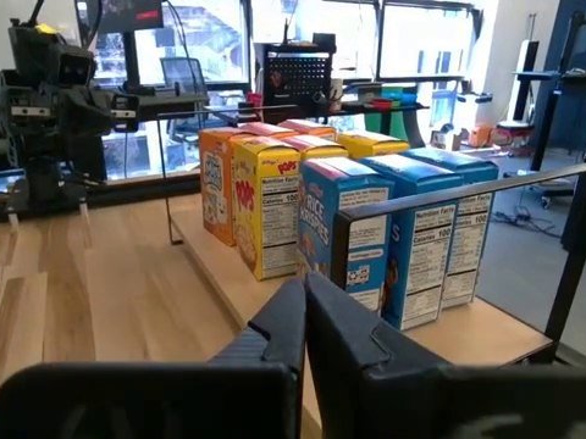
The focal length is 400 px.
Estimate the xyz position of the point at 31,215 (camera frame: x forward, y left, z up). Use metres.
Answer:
(0.651, 0.453, 0.007)

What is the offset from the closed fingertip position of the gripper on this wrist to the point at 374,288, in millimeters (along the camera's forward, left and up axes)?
(179, -55, -31)

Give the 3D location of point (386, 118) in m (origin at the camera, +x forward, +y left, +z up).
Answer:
(3.467, -0.797, 0.868)

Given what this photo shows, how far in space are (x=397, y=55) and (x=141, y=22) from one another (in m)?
3.950

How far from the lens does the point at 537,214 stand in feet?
10.056

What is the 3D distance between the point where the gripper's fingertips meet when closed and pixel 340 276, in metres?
0.162

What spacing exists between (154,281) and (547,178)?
0.402 metres

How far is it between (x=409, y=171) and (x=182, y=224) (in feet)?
1.043

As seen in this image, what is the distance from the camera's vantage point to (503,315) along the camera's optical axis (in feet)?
1.090

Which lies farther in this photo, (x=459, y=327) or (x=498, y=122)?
(x=498, y=122)

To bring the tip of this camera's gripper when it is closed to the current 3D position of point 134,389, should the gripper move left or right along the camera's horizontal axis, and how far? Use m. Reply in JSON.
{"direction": "left", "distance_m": 0.017}

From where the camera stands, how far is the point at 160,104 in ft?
3.665

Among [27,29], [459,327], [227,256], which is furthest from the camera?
[27,29]

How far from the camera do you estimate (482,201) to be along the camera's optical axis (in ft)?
0.995

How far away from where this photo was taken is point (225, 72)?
12.181 ft

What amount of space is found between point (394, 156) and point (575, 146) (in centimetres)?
406.6

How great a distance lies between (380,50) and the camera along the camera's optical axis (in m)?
4.342

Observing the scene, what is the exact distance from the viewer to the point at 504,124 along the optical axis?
475.8cm

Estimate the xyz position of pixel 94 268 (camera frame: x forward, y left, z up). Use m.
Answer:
(0.485, 0.253, -0.063)

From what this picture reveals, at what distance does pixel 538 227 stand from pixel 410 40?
8.831 feet

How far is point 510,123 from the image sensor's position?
4771mm

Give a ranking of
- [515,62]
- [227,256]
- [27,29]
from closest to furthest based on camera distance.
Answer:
[227,256]
[27,29]
[515,62]

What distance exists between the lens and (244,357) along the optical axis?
0.061 meters

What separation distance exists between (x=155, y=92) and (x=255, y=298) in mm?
1023

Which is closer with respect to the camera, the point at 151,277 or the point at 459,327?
the point at 459,327

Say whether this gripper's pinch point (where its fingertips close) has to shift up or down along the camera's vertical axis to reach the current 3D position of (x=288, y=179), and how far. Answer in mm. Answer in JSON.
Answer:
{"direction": "up", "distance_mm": 54}

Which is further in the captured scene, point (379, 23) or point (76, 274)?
point (379, 23)
